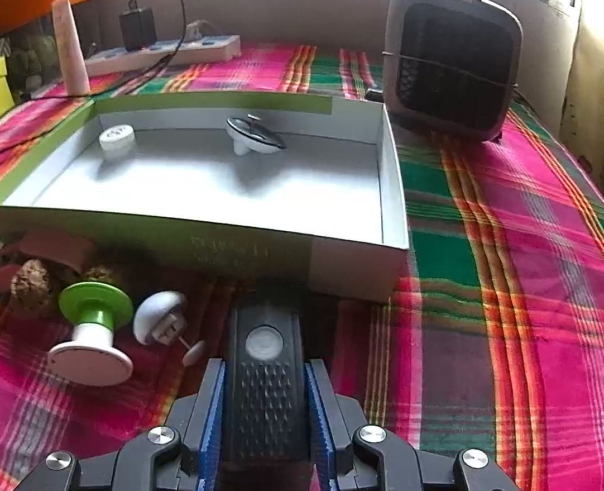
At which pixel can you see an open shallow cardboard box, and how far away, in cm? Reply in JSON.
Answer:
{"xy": [209, 243], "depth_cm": 13.5}

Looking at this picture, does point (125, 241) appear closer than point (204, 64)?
Yes

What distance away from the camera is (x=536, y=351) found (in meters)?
0.137

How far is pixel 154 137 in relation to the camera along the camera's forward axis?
24.7 cm

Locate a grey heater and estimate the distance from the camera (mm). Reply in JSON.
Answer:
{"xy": [452, 65], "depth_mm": 233}

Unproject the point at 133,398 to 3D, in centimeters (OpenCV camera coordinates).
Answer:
(-6.5, 5.9, 11.2)

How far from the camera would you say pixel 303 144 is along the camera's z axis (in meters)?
0.239

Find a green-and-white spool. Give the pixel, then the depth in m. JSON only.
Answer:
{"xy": [95, 324], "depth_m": 0.109}

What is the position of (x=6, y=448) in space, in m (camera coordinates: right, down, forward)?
(-0.123, 0.083, 0.085)

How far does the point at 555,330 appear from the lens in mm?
145

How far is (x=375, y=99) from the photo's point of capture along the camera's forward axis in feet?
1.034

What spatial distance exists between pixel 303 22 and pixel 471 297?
22.08 inches

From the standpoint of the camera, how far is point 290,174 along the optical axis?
213 millimetres

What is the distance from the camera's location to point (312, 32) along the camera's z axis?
0.530m

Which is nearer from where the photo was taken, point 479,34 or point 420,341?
point 420,341

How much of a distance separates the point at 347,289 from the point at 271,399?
61mm

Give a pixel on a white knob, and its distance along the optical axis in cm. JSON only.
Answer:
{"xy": [160, 316], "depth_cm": 11.6}

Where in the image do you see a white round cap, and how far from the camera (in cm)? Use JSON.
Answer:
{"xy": [117, 137], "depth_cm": 21.7}

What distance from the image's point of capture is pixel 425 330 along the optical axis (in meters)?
0.143

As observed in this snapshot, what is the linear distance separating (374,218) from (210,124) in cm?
14.9

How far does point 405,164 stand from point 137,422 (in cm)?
22.6

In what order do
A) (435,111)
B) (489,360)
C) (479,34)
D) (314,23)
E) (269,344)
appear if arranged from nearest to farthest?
(269,344) → (489,360) → (479,34) → (435,111) → (314,23)
